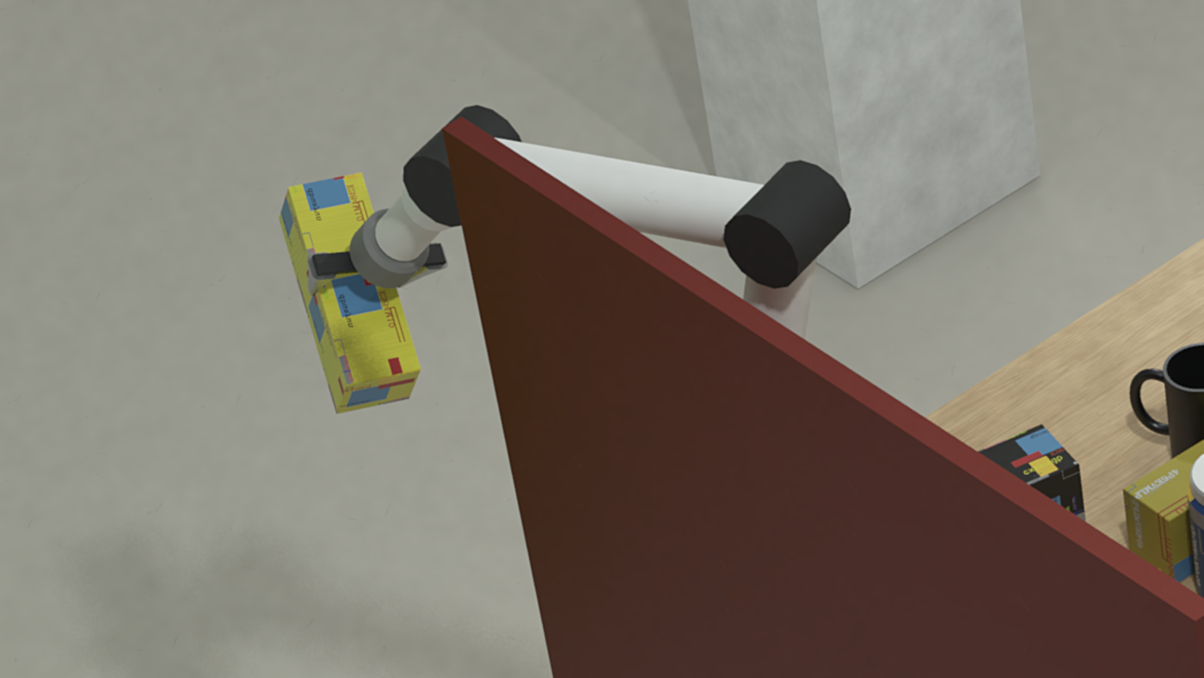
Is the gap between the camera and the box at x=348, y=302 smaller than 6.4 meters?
Yes
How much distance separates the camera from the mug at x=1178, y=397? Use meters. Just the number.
4.49
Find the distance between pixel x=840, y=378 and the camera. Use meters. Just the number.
3.84
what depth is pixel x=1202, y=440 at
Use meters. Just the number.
4.51
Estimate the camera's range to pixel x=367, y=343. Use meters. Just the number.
4.64
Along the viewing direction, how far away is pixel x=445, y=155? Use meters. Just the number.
4.45
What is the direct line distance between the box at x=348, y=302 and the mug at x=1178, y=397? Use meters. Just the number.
0.74
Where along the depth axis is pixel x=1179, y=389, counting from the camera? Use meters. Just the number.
4.48
